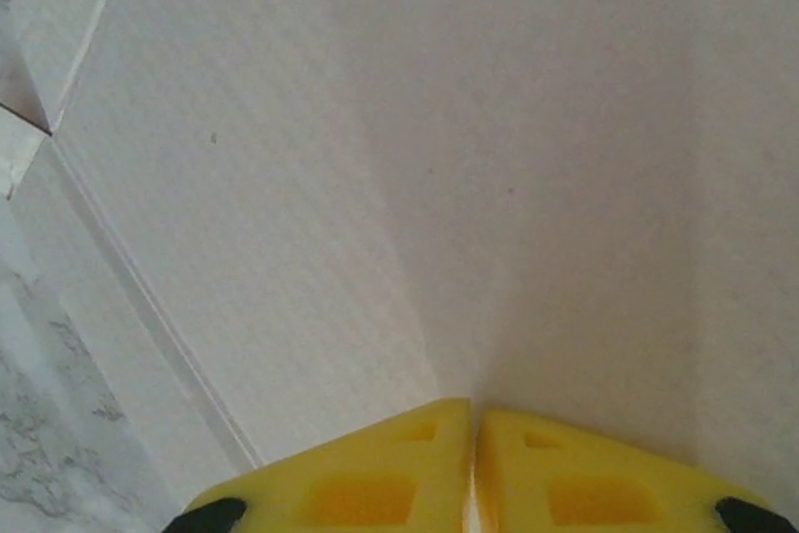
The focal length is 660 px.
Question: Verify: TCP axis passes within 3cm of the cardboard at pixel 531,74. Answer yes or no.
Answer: no

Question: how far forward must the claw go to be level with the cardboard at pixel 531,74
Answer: approx. 10mm

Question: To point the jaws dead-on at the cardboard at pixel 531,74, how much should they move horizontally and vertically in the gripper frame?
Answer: right by 6mm and up by 49mm

